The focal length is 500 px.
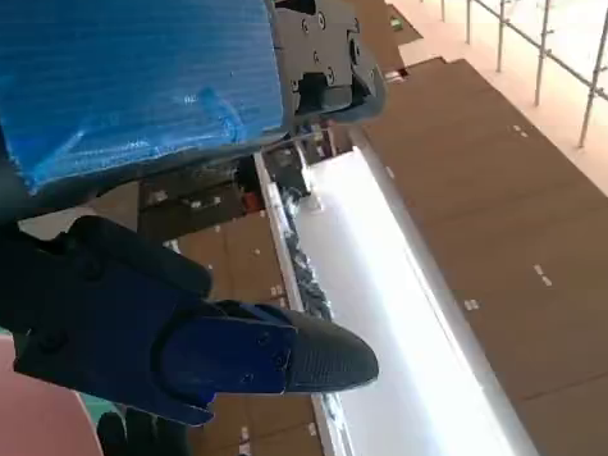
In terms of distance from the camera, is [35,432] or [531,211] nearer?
[35,432]

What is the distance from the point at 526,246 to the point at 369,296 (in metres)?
0.848

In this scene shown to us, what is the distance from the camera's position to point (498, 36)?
4267 mm

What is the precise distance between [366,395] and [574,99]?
2.583m

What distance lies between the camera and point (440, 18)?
512.9cm

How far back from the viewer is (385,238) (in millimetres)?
2992

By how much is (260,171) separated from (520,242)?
1.669 metres

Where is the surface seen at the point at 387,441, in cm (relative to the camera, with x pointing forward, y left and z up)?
(213.0, -36.1, -92.3)

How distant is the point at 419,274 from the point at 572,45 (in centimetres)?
217.6

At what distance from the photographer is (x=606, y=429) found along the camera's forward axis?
1.637 m

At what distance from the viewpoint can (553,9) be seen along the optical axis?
363.2 cm

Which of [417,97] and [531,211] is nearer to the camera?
[531,211]

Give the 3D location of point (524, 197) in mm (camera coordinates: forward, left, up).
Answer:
(2441, -1065, 144)

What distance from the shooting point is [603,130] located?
3251mm

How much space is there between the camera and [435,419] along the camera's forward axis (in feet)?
7.002

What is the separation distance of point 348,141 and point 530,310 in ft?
7.138

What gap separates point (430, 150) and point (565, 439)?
1707mm

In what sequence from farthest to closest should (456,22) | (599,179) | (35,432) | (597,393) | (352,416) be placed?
(456,22) → (599,179) → (352,416) → (597,393) → (35,432)

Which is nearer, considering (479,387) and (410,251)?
(479,387)

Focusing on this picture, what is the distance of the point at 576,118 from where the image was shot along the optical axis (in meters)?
3.432

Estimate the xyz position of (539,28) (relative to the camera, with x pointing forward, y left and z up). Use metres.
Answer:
(3.769, -1.741, 1.468)

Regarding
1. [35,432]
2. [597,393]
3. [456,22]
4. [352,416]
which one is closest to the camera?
[35,432]

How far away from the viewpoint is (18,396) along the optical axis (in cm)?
31.5
